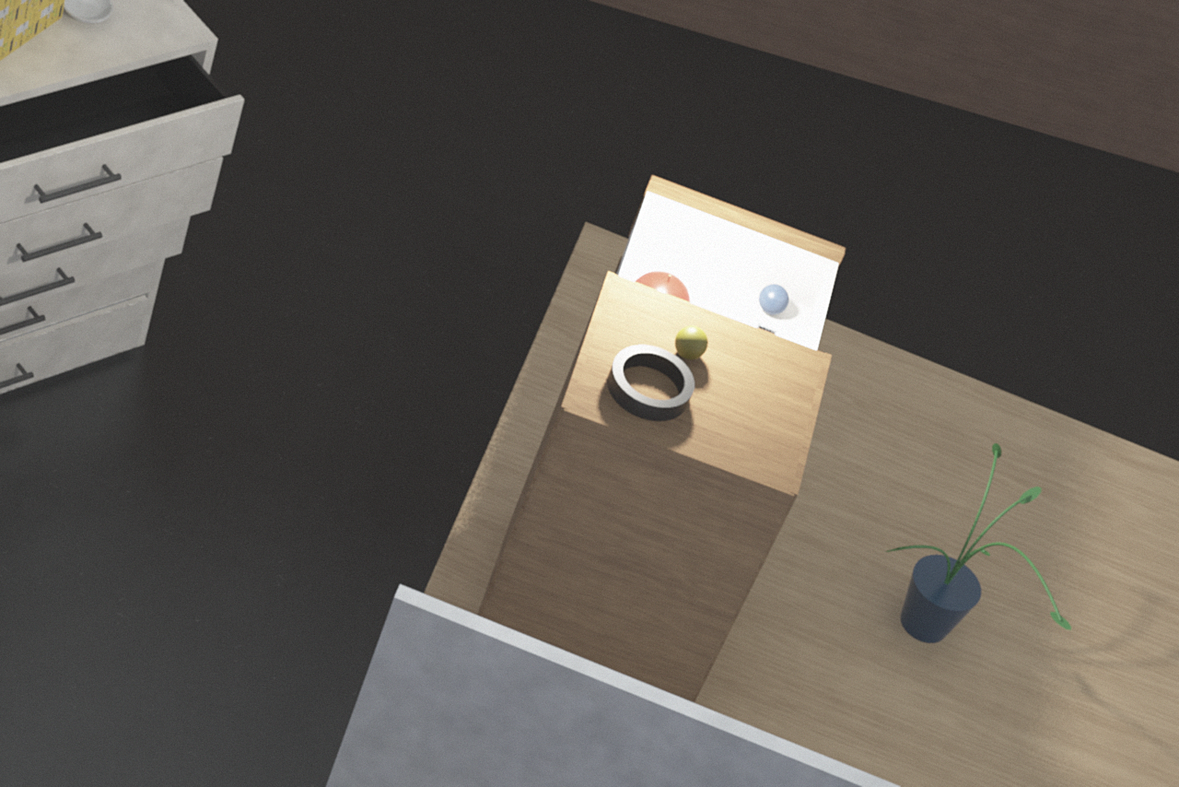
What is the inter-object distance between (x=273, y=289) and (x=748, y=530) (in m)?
2.09

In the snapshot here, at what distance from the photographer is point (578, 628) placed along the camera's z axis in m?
3.42

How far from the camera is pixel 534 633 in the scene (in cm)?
344.0

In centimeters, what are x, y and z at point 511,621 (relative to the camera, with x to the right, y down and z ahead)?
(-9.6, 28.1, 343.5)

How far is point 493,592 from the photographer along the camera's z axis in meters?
3.41

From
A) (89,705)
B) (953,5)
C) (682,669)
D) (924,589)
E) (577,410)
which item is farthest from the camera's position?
(953,5)

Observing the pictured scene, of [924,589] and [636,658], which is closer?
[636,658]

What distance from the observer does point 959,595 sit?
145.10 inches

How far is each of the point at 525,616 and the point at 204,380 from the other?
65.54 inches

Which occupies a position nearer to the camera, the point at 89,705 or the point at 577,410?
the point at 577,410

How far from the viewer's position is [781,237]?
3.55 metres

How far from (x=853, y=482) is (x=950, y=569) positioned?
0.930 feet

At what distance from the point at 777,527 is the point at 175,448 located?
183.8cm

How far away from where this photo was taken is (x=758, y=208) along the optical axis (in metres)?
5.72

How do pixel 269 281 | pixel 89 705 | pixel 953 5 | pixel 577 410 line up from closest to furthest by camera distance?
pixel 577 410
pixel 89 705
pixel 269 281
pixel 953 5

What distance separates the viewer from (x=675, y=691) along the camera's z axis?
345.2 centimetres

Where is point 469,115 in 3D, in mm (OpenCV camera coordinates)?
(-245, -565, 5669)

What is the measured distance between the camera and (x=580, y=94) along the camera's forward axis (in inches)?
229.16

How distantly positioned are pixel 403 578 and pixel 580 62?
5.112 ft

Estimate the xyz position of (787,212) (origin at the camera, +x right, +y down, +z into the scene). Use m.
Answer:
(0.407, -0.373, 5.741)

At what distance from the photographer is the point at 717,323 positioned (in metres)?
3.36

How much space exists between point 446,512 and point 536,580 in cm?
152.2

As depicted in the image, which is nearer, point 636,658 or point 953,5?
point 636,658
